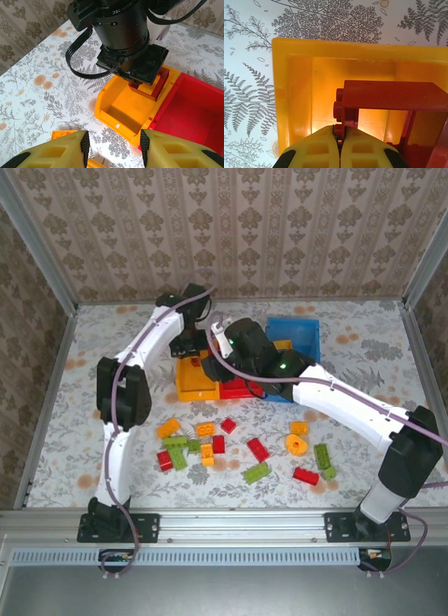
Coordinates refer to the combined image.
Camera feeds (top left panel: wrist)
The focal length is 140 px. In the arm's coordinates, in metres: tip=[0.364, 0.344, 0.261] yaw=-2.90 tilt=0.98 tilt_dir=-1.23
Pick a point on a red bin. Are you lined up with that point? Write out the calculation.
Red bin: at (196, 105)
Spot straight below the gripper: (130, 155)
Offset right in the image ≈ 0.165 m
Offset up in the image ≈ 0.102 m
Image right, in the arm's axes = (cos(yaw), sin(yaw)) = (cos(-2.90), sin(-2.90)) = (-0.971, -0.239)
Image up, in the arm's axes = (-sin(yaw), cos(yaw)) = (0.239, -0.971)
Move = offset right × image right + offset up × image up = 0.165 × (-0.971, -0.239) + 0.102 × (0.239, -0.971) = (-0.136, -0.138) m
Goal = tip + move = (0.364, 0.344) + (-0.136, -0.138) = (0.228, 0.206) m
Length of the move = √((-0.136)² + (-0.138)²) = 0.194 m
Lined up (within 0.02 m)? 0.194 ≥ 0.02, so no
